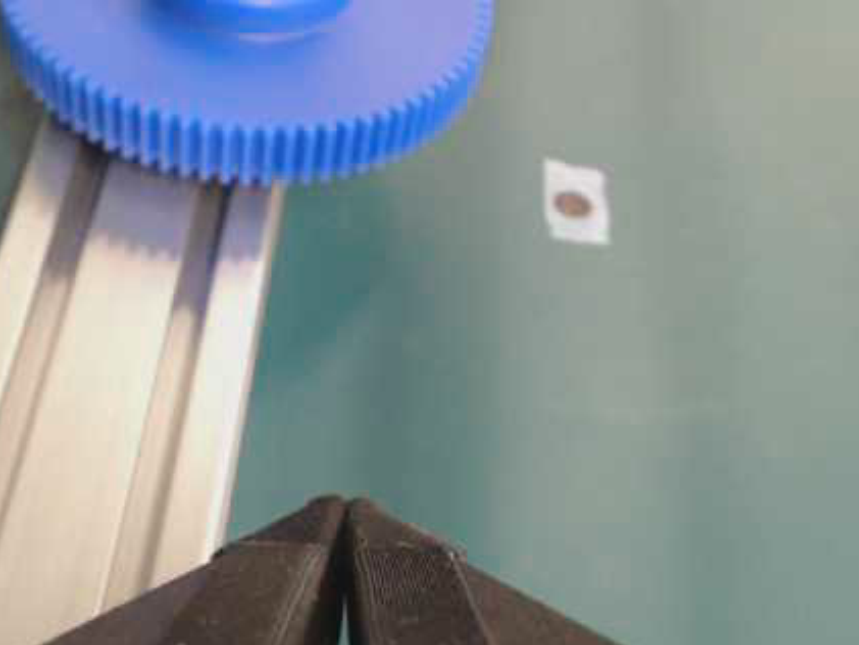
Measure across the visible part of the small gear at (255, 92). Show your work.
Real size ≈ 11.3 cm
Edge pixels: (35, 92), (472, 92)
Apparent size = 472 − 35 = 437 px
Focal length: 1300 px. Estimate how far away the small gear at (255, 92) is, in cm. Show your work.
Depth = focal length × real size ÷ apparent size = 1300 × 11.3 ÷ 437 = 33.6 cm
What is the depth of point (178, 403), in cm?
30.6
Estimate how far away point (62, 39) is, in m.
0.325
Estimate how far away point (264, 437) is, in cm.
32.6
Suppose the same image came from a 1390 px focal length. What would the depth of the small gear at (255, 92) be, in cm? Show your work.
Depth = focal length × real size ÷ apparent size = 1390 × 11.3 ÷ 437 = 35.9 cm
